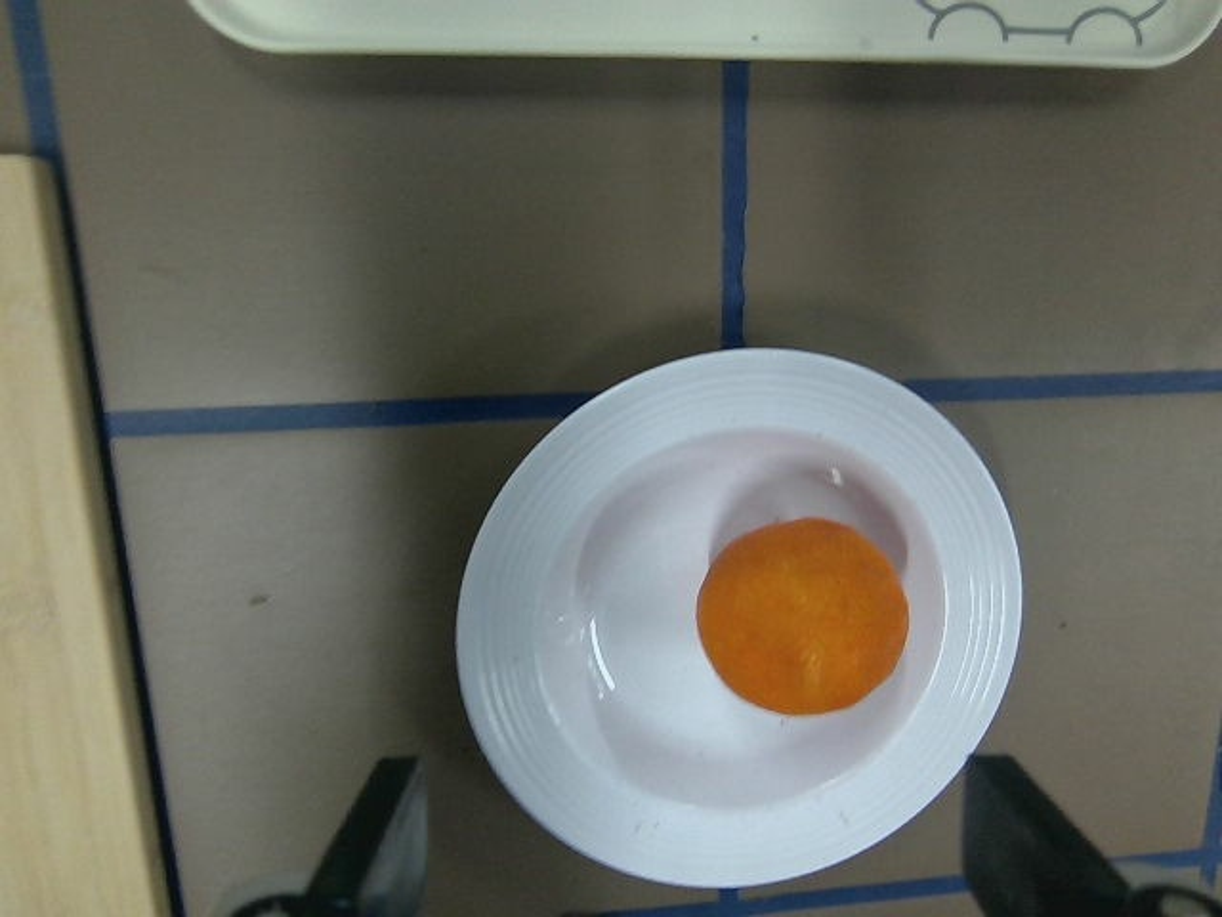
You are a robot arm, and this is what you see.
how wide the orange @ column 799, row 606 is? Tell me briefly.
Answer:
Around 3 in, I'd say.
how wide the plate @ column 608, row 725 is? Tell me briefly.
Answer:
Around 9 in, I'd say.
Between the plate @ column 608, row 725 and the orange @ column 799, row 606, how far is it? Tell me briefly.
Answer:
About 4 in apart.
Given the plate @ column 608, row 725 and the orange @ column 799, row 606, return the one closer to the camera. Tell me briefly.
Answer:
The orange is nearer.
